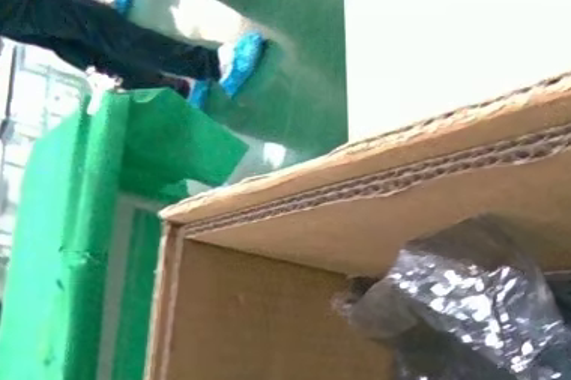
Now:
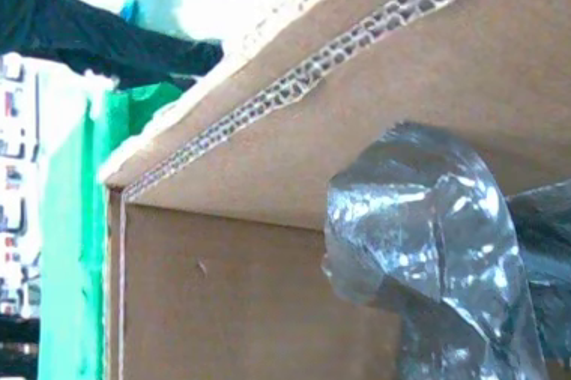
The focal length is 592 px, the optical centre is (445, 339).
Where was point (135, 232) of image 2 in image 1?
[189, 263]
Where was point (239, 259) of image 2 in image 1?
[272, 291]
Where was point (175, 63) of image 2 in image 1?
[168, 63]
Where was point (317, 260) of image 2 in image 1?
[339, 299]
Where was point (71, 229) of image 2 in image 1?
[52, 218]
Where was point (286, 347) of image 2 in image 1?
[303, 373]
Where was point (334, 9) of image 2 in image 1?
[435, 148]
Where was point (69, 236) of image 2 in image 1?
[49, 226]
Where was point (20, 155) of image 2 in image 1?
out of view
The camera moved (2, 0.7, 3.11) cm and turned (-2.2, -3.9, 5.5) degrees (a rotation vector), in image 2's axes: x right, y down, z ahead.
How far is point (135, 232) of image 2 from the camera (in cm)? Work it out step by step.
Same point in image 1: (189, 263)
Lens distortion: small
Corrected for the turn = (189, 263) rotated by (2.2, 3.9, -5.5) degrees = (227, 265)
Parallax in x = 227 − 135 = 92 px
Pixels from centre = 227 − 445 = -218 px
Depth = (focal length × move right − pixels from centre × move ahead) / parallax = (592 × 2 − (-218) × 3.11) / 92 = (1184 − (-677.98)) / 92 = 1861.98 / 92 = 20.2 cm
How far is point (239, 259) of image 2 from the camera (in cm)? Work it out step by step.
Same point in image 1: (272, 291)
Lens distortion: small
Corrected for the turn = (272, 291) rotated by (2.2, 3.9, -5.5) degrees = (310, 284)
Parallax in x = 310 − 239 = 71 px
Pixels from centre = 310 − 445 = -135 px
Depth = (focal length × move right − pixels from centre × move ahead) / parallax = (592 × 2 − (-135) × 3.11) / 71 = (1184 − (-419.85)) / 71 = 1603.85 / 71 = 22.6 cm
